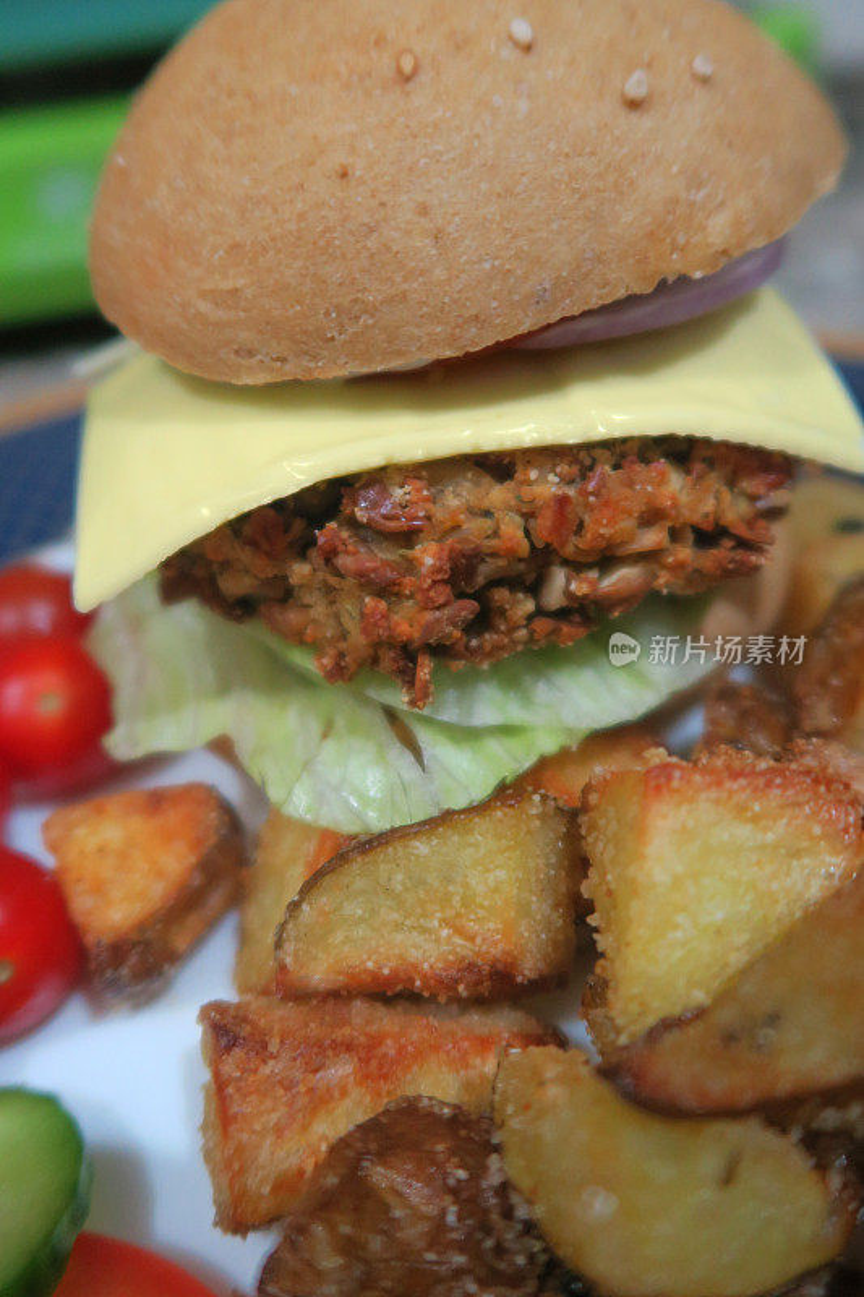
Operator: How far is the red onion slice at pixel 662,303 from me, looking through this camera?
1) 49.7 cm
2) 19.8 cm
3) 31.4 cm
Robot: 2
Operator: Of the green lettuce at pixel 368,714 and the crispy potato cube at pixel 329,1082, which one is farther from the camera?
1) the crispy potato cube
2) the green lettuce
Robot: 2
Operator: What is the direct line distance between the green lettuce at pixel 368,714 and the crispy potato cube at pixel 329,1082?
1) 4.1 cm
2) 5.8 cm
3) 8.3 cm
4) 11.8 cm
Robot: 2
